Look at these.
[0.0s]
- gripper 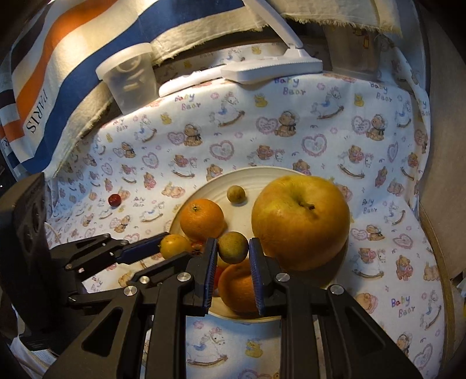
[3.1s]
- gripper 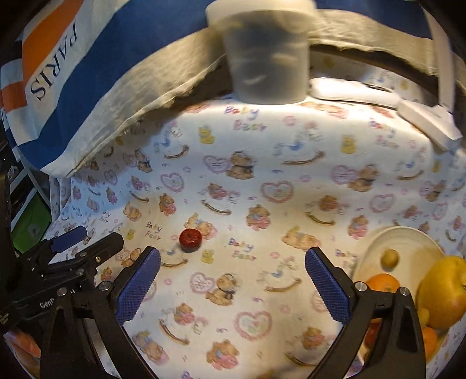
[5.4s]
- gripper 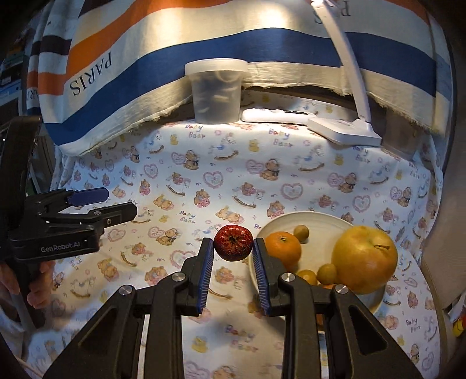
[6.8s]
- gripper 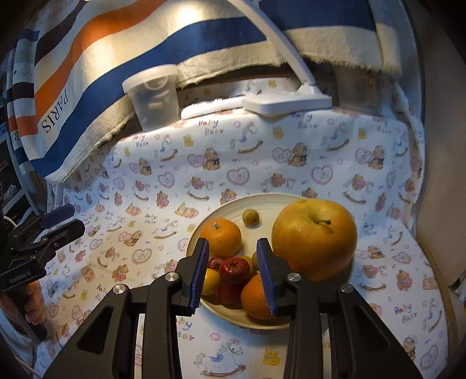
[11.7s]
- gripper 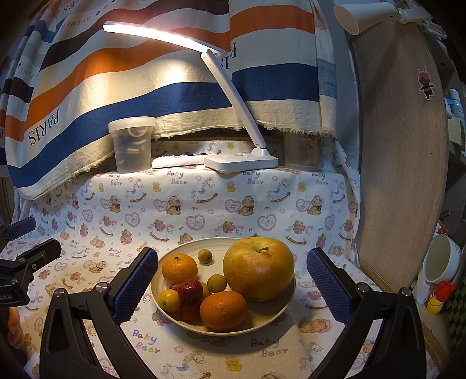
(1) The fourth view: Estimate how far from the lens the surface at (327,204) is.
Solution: about 6.1 in
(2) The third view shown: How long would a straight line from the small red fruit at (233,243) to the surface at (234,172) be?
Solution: about 7.2 in
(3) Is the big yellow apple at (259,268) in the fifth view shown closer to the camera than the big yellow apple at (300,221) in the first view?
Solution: no
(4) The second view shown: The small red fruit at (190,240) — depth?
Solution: about 7.9 in
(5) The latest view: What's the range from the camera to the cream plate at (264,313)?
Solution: about 6.8 in
